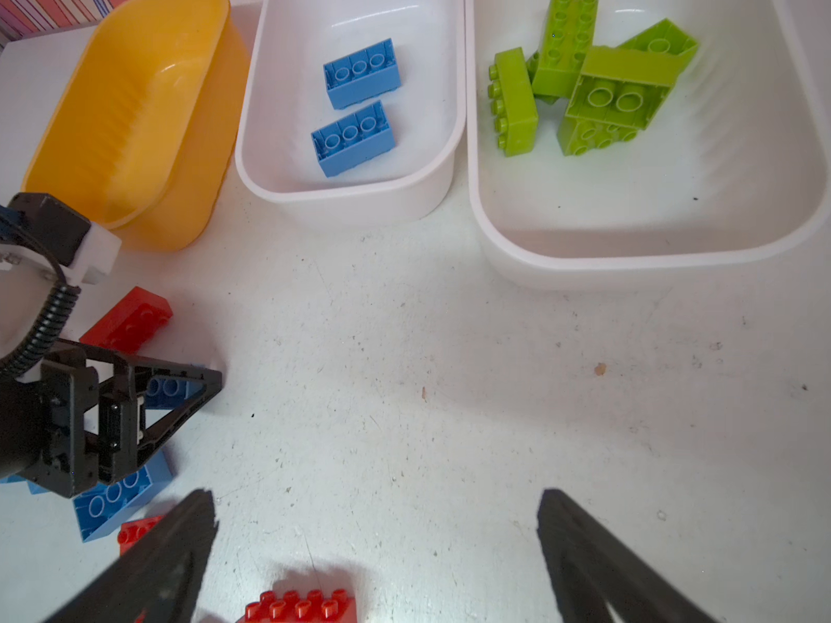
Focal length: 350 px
Prompt: Which answer, right or left, is the true side of the gripper where the red lego located at <126, 327> sits in the camera view?
Response: left

Prompt: Which side of the red lego located at <126, 327> would you tap to send it toward the middle of the picture, right or left?
Response: left

